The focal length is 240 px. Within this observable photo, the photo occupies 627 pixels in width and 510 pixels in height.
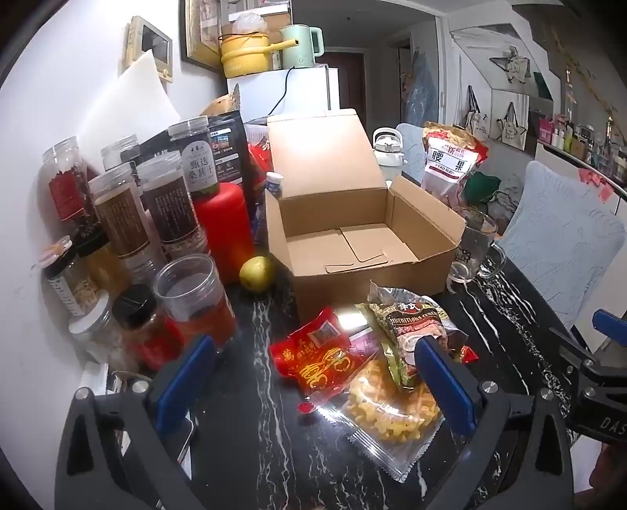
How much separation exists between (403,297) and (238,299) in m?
0.252

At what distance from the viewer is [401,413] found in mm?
154

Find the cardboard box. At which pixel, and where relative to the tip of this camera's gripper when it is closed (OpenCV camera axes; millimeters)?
(352,239), offset (81, -87, 344)

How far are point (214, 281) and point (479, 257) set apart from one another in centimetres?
38.4

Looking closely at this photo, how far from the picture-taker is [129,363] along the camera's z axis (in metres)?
0.238

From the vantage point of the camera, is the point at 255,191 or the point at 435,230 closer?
the point at 435,230

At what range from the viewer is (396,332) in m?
0.178

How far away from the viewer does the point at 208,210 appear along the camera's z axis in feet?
1.009

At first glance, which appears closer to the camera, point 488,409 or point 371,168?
point 488,409

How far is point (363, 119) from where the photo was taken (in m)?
3.369

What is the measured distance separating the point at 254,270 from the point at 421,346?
28.5 cm

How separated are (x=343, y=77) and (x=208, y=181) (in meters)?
3.949

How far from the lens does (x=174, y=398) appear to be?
65mm

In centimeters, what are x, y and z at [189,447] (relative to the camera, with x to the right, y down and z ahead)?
(-13.4, 19.8, 18.1)

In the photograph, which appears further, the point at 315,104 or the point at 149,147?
the point at 315,104

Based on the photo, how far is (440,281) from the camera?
32.9cm

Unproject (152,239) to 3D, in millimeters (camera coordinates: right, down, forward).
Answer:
(-199, -32, 251)

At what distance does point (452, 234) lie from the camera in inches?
12.20
